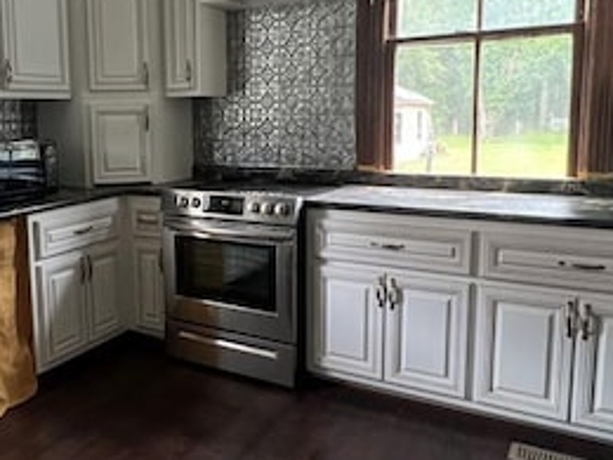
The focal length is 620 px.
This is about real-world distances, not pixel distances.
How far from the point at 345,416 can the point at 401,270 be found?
0.67 metres

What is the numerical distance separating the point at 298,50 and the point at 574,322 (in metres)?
1.85

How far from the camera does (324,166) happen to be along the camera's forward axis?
342 cm

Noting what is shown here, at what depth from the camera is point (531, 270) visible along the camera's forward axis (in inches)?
102

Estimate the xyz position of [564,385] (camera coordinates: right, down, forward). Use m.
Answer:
(0.92, 0.57, 2.61)

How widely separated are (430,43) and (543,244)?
1.20 meters

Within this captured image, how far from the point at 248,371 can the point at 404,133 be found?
1435mm

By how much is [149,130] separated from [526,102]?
188 centimetres

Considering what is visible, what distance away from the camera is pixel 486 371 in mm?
2709

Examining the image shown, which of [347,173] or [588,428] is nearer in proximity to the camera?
[588,428]

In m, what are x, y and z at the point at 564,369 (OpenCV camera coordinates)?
(0.92, 0.51, 2.60)

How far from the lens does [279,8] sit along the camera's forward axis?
336 cm

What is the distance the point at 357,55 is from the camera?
10.7 ft

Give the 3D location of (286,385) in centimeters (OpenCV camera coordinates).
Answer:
(-13, 71, 295)

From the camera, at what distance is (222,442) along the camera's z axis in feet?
8.16

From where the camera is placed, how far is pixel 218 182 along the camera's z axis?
3.47 m

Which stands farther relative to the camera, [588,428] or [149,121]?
[149,121]

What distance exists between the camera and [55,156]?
10.1 feet

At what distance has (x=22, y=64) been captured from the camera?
2.82 meters

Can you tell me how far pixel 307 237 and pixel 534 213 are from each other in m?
0.91

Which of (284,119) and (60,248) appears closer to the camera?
(60,248)
